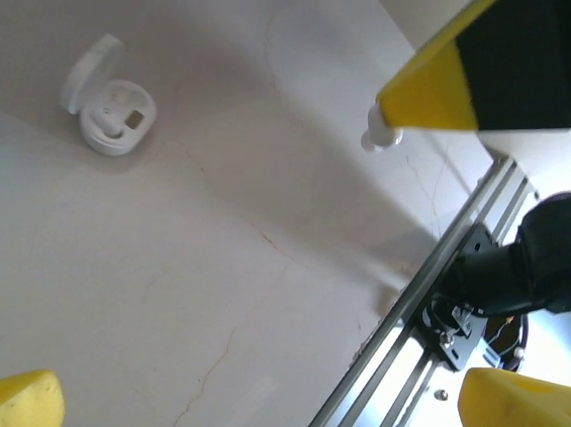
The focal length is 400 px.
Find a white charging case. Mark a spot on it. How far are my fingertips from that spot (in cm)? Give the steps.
Where the fingertips would meet: pixel (259, 389), depth: about 9.4 cm
White charging case: pixel (116, 110), depth: about 26.4 cm
Ahead = object depth - fingertip depth = 26.4 - 9.4 = 17.0 cm
Right of the fingertips: about -9.2 cm
Down from the fingertips: about -12.2 cm
Distance = sqrt(ahead^2 + right^2 + down^2) = sqrt(17.0^2 + (-9.2)^2 + (-12.2)^2) = 22.9 cm
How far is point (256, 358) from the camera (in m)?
0.275
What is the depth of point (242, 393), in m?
0.261
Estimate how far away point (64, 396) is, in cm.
21.0
